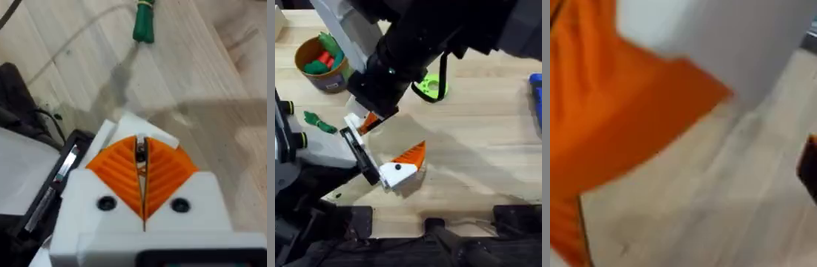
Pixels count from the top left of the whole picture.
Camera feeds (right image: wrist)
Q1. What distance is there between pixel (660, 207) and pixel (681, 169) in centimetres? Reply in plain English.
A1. They're about 6.1 centimeters apart.

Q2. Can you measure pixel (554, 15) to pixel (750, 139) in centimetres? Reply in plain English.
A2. approx 43.2 centimeters

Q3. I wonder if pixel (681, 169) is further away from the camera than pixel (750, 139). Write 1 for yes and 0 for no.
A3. 0

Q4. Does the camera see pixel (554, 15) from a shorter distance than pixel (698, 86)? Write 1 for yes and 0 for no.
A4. 0

